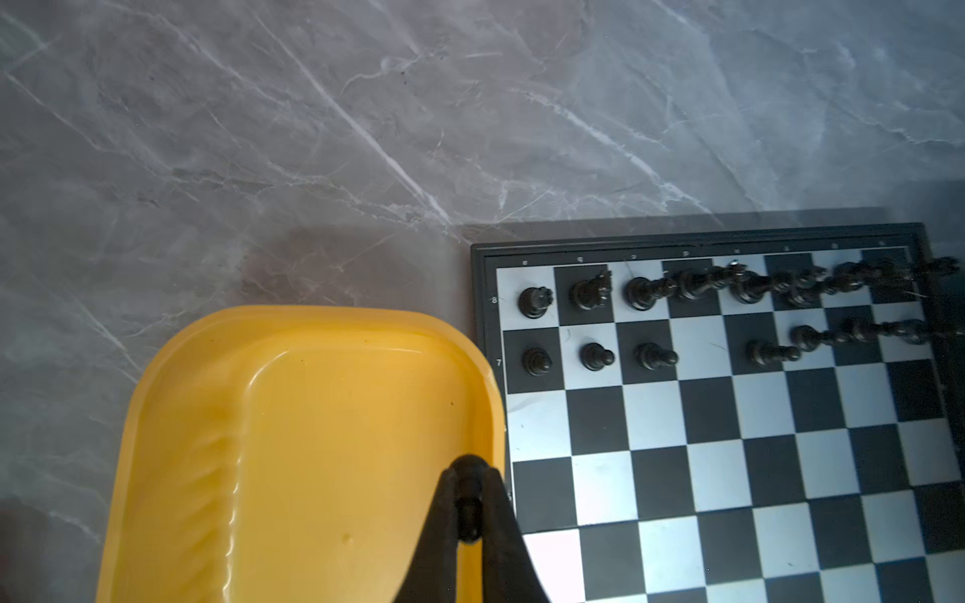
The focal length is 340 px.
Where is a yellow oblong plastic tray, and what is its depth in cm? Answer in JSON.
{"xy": [303, 417], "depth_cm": 20.7}
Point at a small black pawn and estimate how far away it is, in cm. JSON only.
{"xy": [651, 357], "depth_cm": 20.5}
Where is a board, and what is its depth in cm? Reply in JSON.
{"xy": [715, 478], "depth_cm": 20.2}
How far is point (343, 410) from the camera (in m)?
0.209
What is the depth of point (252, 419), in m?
0.204
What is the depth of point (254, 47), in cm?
24.1
